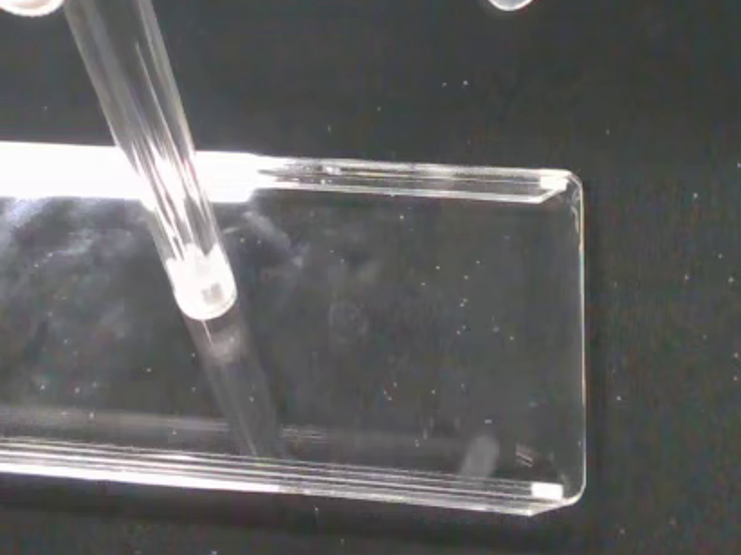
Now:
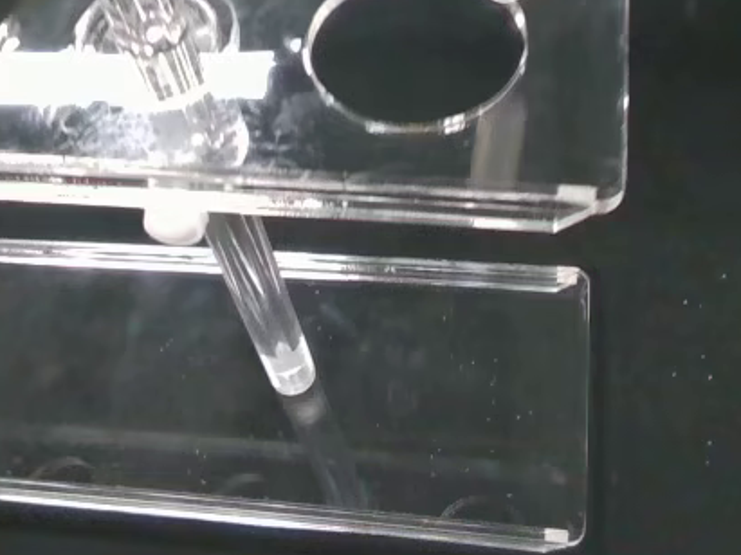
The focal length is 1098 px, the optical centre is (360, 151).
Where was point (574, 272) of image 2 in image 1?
[562, 177]
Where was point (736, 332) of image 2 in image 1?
out of view
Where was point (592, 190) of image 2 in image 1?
out of view
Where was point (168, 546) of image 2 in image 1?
[31, 514]
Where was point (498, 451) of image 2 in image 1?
[469, 388]
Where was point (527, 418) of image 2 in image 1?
[506, 349]
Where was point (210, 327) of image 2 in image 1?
[100, 240]
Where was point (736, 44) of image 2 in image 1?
out of view
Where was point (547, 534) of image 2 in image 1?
[534, 489]
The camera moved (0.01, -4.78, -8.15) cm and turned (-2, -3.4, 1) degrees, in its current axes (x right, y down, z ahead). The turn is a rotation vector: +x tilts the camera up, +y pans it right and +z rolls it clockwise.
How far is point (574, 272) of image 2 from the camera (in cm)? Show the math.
In image 1: (562, 177)
Lens distortion: small
Without the rotation = (562, 177) rotated by (2, 3.4, -1) degrees = (630, 135)
Shift in y = 135 - 272 = -137 px
Pixels from centre = 135 - 151 = -16 px
Depth = (focal length * move down - pixels from centre * move ahead) / shift = (1098 * (-4.78) - (-16) * (-8.15)) / (-137) = (-5248.44 - 130.4) / (-137) = -5378.84 / (-137) = 39.3 cm
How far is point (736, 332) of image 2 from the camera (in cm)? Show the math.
In image 1: out of view, so can't triangulate
Estimated depth ~ 37.3 cm
